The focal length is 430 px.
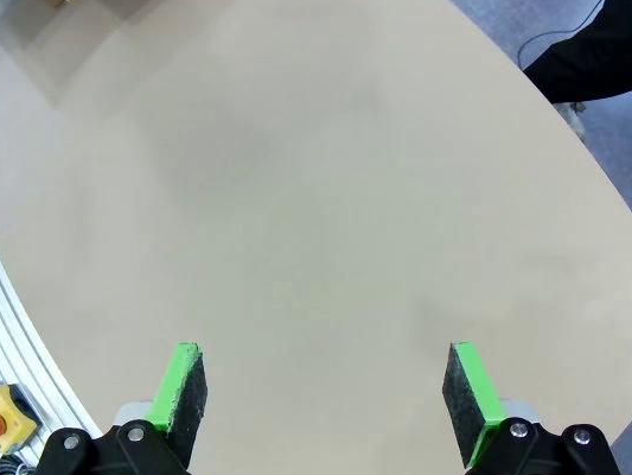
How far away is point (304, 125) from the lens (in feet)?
1.354

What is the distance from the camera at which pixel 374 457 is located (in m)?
0.369

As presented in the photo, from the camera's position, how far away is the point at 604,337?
37.8cm

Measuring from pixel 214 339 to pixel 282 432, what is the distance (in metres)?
0.110

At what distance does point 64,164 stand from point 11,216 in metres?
0.095

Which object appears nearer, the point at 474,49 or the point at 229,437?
the point at 229,437

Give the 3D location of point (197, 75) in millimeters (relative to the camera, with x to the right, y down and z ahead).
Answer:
(-125, -171, 420)

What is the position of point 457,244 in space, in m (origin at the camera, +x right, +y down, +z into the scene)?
(0.135, 0.006, 0.395)

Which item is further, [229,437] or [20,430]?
[20,430]

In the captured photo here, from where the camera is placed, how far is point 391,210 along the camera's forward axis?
40.1 centimetres

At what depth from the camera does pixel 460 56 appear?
0.426 m

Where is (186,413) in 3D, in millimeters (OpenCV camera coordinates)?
(-37, 49, 111)

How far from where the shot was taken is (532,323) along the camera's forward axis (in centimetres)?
38.2

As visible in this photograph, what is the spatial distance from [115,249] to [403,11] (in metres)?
0.398

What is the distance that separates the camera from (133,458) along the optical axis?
79 millimetres

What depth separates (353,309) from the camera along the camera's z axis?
15.29 inches

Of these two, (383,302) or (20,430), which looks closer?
(383,302)

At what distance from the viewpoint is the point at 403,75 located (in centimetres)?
42.1

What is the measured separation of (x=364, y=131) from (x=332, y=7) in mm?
155

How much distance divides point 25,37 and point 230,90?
344 mm

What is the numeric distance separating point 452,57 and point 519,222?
19.2 centimetres
